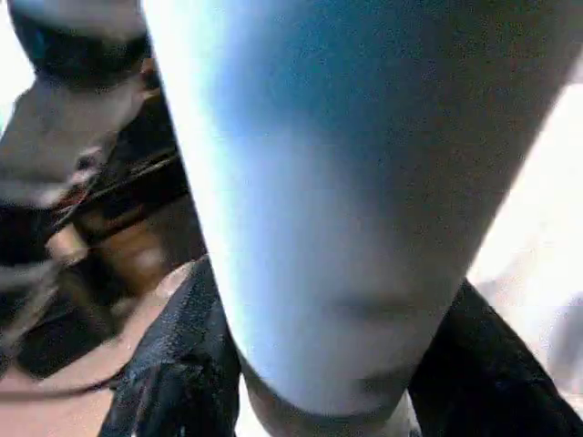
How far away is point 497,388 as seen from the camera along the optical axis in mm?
64

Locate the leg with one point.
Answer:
[347, 201]
